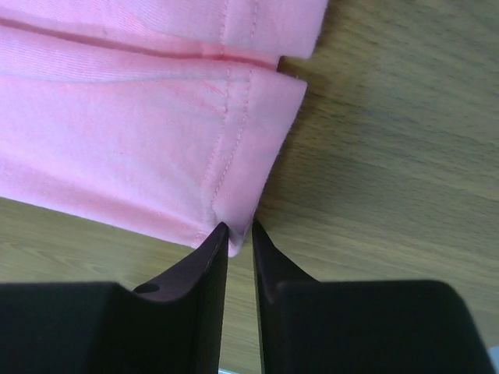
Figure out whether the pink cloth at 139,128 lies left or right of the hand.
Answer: Hmm, left.
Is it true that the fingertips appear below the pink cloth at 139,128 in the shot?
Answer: Yes.
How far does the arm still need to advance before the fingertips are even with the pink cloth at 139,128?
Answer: I'd say 0.8 cm.
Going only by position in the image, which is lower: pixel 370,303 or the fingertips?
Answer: Pixel 370,303 is lower in the image.
